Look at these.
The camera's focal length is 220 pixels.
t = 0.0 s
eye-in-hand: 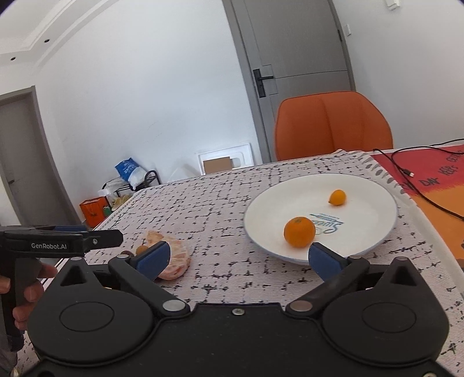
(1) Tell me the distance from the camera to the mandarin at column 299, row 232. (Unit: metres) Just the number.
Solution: 0.23
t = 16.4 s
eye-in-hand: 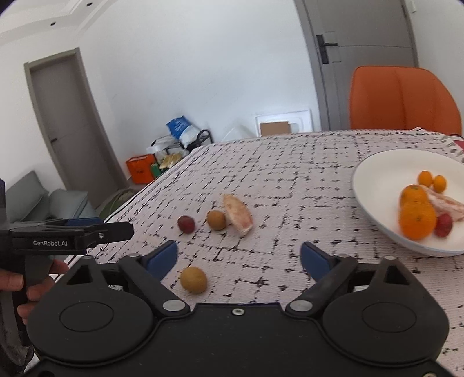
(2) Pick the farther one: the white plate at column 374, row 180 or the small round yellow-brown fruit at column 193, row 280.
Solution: white plate
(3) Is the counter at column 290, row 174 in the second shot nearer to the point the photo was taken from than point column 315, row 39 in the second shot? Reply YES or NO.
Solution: YES
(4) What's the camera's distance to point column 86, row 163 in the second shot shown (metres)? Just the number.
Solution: 2.11
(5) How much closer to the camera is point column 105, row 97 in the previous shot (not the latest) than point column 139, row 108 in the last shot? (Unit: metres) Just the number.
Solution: 0.37
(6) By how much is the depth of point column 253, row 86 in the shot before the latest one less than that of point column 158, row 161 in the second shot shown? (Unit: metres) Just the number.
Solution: 0.62
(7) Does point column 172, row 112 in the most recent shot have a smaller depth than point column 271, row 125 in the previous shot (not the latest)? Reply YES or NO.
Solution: NO
